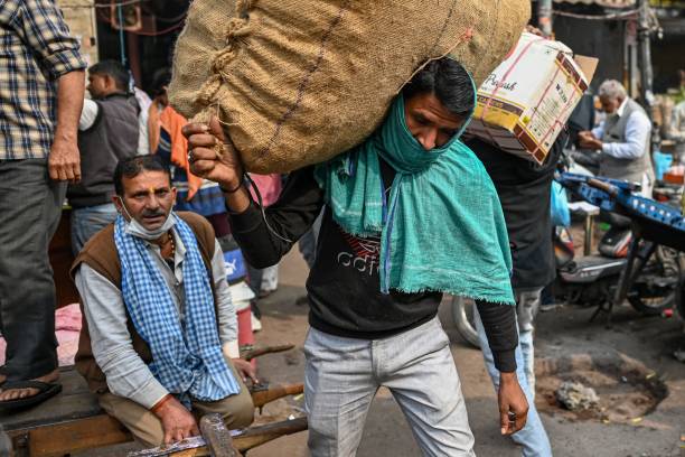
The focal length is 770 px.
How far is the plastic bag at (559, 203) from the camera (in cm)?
512.9
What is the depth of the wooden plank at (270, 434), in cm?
261.5
